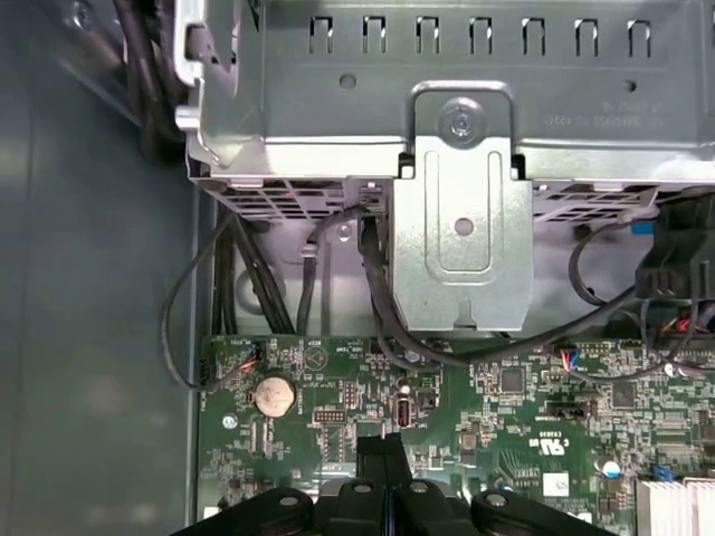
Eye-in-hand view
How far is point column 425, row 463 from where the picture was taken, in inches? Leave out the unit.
8.9
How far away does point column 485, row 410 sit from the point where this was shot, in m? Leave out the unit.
0.229
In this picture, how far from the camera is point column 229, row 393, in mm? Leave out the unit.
231
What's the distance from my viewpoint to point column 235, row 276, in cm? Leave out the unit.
25.1
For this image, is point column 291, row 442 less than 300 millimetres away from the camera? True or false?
true
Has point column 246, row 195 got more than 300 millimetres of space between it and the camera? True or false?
false
